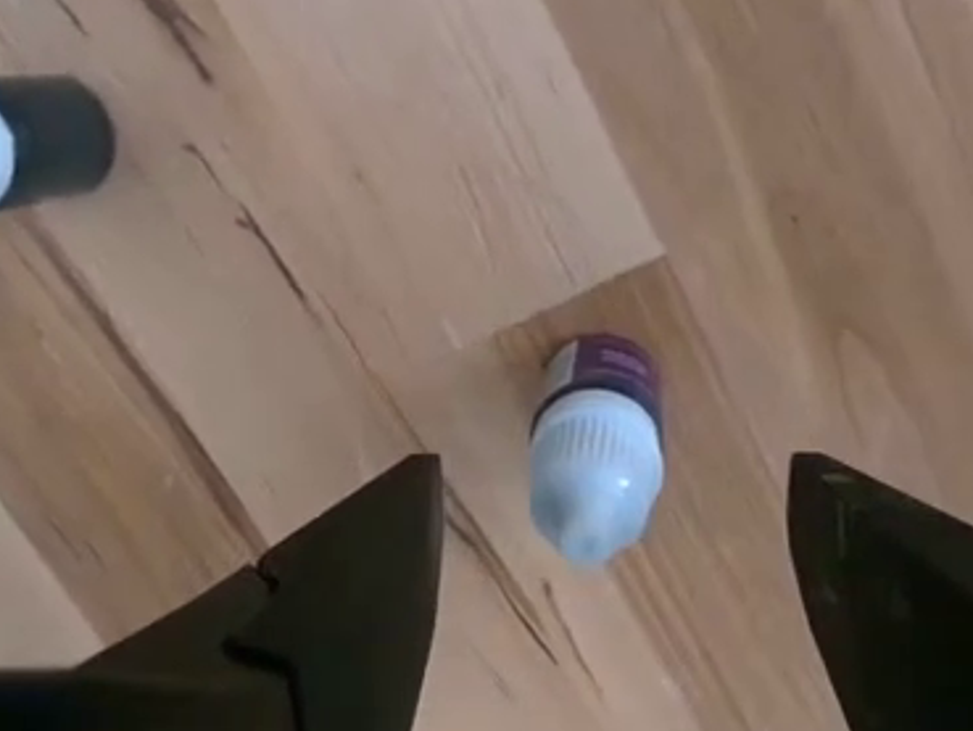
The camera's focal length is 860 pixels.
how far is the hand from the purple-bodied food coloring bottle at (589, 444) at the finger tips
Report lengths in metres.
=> 0.008
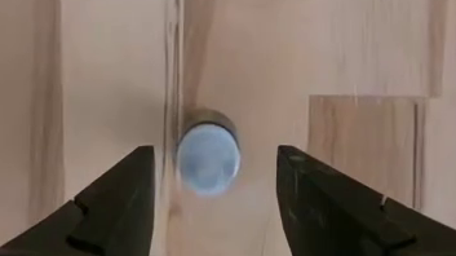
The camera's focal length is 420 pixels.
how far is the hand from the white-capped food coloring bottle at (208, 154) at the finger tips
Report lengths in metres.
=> 0.004
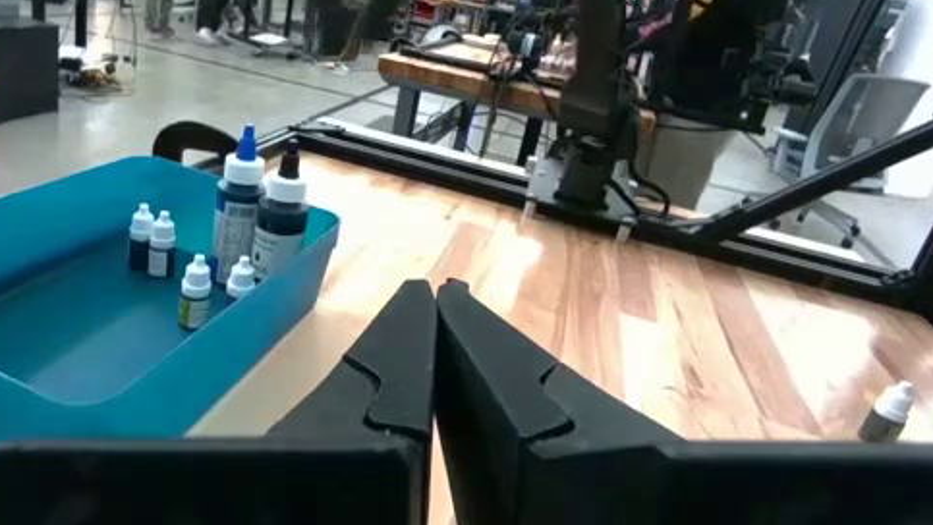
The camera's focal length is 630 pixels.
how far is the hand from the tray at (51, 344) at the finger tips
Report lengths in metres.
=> 0.335
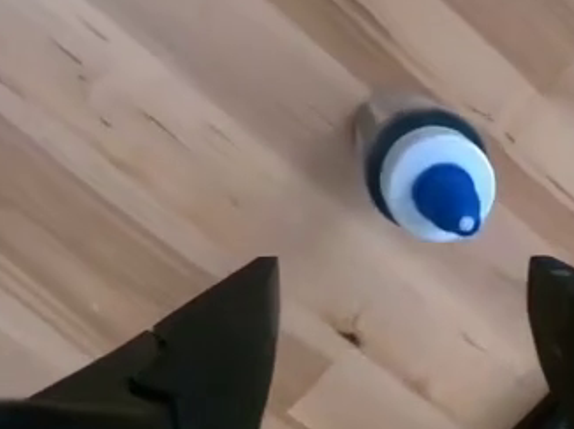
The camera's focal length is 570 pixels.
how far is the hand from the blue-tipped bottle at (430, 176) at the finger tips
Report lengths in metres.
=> 0.032
